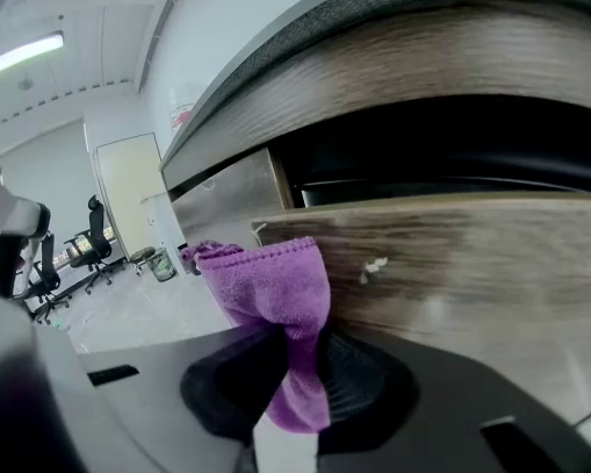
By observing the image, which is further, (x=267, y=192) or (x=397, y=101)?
(x=267, y=192)

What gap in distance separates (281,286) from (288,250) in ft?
0.07

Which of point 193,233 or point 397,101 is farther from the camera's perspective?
point 193,233

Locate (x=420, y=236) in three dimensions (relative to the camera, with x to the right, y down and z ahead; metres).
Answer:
(0.052, 0.000, 0.063)

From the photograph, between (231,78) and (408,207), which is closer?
(408,207)

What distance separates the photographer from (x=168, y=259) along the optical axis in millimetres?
1549

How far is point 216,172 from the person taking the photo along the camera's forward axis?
218mm

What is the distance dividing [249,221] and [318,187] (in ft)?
0.32

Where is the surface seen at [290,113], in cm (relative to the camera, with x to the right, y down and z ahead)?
(-0.4, -8.4, 10.4)

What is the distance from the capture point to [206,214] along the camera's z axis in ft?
0.88

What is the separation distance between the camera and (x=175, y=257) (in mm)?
1466

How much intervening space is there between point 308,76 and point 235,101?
0.262 feet

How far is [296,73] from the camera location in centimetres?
8.7

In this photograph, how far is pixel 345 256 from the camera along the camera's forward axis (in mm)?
88

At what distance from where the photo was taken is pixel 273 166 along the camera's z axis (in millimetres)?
144

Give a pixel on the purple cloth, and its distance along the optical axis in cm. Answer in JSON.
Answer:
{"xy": [275, 286], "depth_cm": 9.4}

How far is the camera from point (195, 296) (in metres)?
1.19

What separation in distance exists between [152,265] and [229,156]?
197.3 cm

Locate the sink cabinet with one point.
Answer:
(484,272)
